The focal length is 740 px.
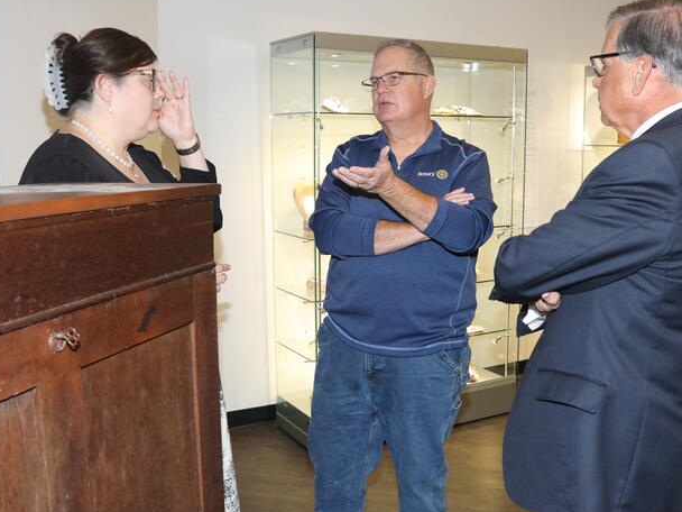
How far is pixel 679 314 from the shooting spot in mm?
1530

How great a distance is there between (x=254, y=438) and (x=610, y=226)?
3131mm

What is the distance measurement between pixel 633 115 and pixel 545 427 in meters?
0.73

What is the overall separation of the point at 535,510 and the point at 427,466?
78 centimetres

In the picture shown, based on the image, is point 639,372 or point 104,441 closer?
point 104,441

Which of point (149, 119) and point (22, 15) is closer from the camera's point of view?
point (149, 119)

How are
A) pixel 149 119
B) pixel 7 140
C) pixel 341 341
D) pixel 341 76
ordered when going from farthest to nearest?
pixel 341 76 → pixel 7 140 → pixel 341 341 → pixel 149 119

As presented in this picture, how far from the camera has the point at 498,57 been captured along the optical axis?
4.15 meters

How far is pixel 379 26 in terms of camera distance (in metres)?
4.57

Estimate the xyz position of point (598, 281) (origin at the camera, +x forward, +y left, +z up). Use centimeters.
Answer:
(154, -54, -5)

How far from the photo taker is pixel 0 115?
9.69ft

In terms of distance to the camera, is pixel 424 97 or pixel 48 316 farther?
pixel 424 97

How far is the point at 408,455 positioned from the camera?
94.1 inches

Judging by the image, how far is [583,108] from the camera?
5454 millimetres

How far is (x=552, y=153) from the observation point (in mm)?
5516

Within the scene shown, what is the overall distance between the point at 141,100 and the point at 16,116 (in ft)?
4.39

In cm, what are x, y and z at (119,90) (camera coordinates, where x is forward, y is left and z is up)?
(192, 56, 42)

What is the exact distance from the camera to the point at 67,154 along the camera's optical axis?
1.80m

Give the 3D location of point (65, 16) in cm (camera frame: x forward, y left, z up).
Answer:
(329, 118, 103)

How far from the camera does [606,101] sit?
1.68m

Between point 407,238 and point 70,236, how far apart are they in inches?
56.2

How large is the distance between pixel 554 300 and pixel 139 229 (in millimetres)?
956

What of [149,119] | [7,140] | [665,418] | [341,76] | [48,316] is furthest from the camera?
[341,76]
